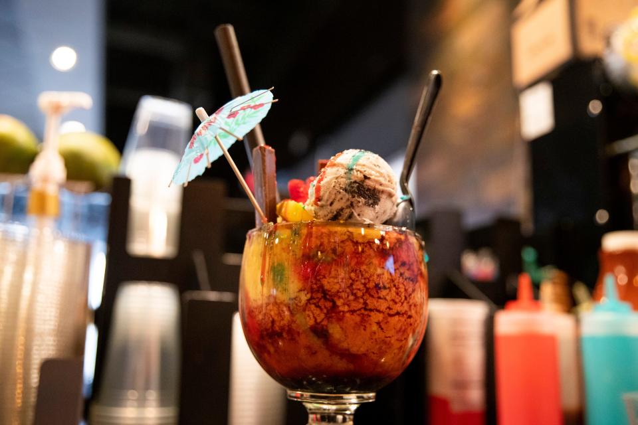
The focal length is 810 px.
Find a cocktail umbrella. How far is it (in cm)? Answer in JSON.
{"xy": [221, 129], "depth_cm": 52.0}
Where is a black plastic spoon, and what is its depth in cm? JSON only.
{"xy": [412, 149], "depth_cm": 56.9}
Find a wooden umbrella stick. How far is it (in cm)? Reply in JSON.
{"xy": [234, 167], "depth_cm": 52.0}
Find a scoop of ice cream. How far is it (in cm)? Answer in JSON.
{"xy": [353, 188], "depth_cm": 50.8}
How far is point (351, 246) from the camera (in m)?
0.497
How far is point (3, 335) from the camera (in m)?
0.649
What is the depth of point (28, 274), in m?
0.667
